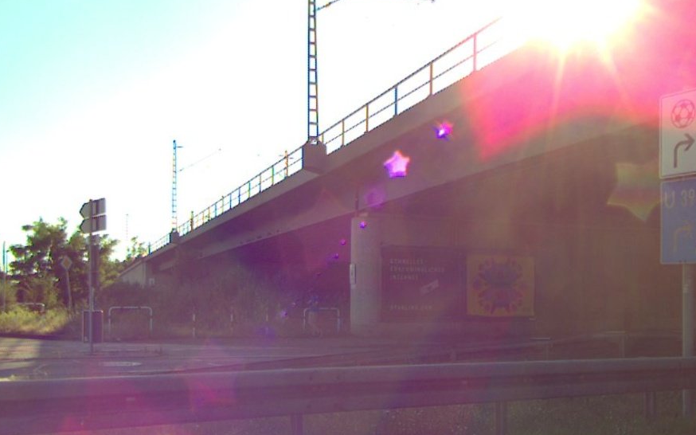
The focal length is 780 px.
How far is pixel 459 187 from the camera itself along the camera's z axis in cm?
2800

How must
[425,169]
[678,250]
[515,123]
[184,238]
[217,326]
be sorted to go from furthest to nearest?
[184,238] → [678,250] → [217,326] → [425,169] → [515,123]

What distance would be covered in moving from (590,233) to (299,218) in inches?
557

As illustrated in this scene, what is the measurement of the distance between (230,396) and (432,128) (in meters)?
20.7

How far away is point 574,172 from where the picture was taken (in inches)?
955

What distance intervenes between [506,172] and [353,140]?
18.4 feet

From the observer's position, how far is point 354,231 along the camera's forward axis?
101ft

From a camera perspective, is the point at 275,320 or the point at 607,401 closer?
the point at 607,401

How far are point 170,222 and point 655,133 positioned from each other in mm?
64382

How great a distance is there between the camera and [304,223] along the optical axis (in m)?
42.2

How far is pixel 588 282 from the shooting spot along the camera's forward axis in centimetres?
3589

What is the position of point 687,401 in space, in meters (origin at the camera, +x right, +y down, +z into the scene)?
(3.91, 2.05, 9.13)

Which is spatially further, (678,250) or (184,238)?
(184,238)

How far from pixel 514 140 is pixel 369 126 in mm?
5508

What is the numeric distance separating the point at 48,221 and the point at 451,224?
3191 centimetres

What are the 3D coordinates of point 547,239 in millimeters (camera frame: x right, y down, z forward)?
(8720, 964, 34914)

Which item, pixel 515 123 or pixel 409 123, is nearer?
pixel 515 123

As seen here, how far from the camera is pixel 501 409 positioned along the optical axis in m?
7.53

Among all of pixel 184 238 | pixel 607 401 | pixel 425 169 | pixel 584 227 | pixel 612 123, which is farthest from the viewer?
pixel 184 238

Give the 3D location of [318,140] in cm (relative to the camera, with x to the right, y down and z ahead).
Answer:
(-113, -282, 3034)

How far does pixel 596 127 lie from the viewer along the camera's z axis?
17.9 meters

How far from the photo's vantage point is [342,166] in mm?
31026

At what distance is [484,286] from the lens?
3303cm
